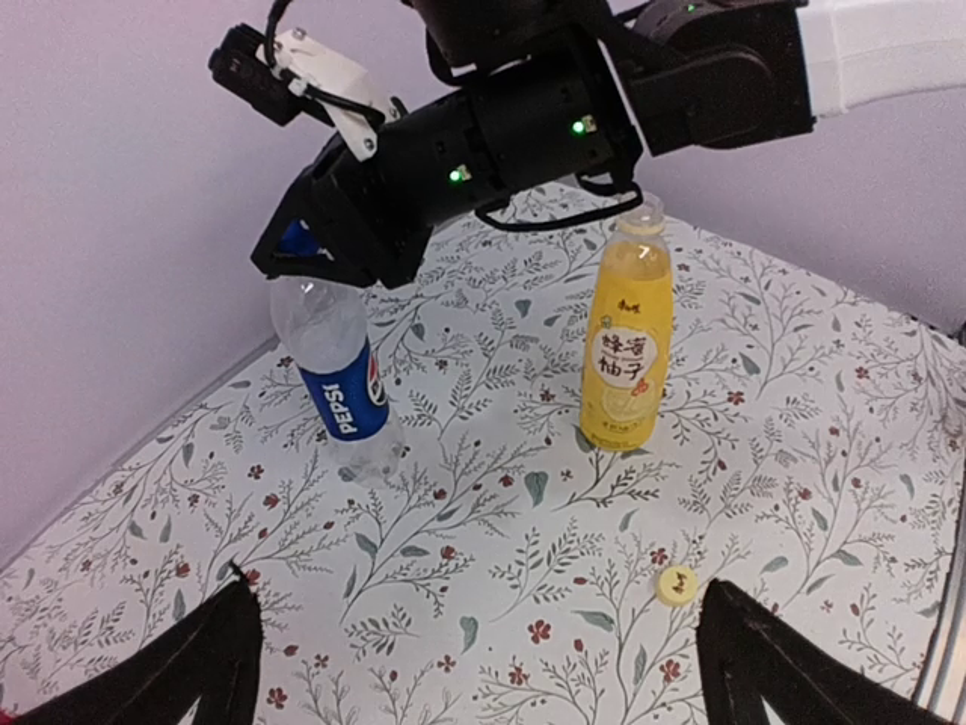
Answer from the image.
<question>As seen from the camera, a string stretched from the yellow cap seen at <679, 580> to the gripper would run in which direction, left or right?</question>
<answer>left</answer>
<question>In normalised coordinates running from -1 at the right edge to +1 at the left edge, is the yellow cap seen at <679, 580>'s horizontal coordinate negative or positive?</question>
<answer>negative</answer>
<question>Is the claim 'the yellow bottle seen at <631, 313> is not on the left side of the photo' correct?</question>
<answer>yes</answer>
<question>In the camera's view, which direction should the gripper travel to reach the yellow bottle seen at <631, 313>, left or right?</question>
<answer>right</answer>
